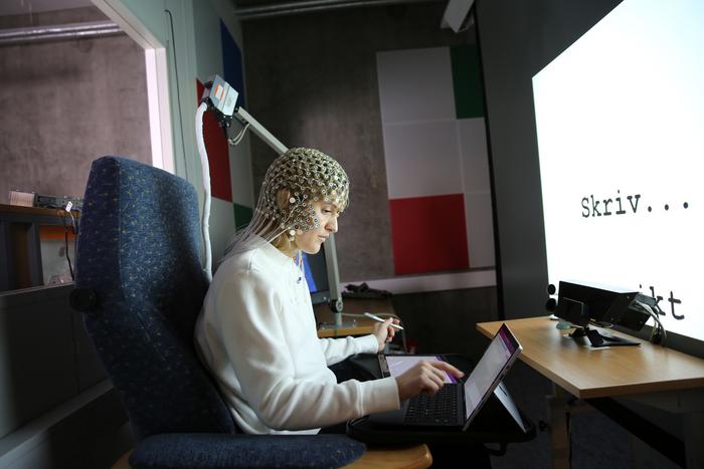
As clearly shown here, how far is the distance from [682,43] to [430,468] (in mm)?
1440

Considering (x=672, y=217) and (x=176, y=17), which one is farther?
(x=176, y=17)

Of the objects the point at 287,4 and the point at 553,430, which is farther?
the point at 287,4

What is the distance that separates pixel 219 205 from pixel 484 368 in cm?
227

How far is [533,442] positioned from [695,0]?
2.11 meters

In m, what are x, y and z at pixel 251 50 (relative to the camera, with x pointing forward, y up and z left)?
(3.90, 1.65, 0.90)

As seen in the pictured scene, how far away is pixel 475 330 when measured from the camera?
155 inches

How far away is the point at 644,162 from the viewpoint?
4.90 feet

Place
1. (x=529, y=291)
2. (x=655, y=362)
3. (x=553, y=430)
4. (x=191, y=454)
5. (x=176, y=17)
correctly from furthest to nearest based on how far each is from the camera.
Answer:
1. (x=529, y=291)
2. (x=176, y=17)
3. (x=553, y=430)
4. (x=655, y=362)
5. (x=191, y=454)

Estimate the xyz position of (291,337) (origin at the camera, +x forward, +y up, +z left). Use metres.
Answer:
(1.03, -0.25, 0.14)

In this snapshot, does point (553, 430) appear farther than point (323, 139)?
No

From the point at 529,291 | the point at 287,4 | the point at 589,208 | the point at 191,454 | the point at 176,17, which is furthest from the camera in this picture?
the point at 287,4

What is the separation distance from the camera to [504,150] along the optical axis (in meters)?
2.82

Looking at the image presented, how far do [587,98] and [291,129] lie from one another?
8.46 feet

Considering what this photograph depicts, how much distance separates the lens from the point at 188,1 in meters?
2.49

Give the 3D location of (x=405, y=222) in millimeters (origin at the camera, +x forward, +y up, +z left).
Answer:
(3861, 107, -478)

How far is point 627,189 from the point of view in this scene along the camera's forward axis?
1.59 meters

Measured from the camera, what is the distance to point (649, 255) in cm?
150

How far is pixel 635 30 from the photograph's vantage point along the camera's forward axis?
4.95 feet

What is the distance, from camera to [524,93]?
2469 mm

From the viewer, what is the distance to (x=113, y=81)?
246cm

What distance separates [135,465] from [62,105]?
2154 mm

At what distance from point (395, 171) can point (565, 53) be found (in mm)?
1985
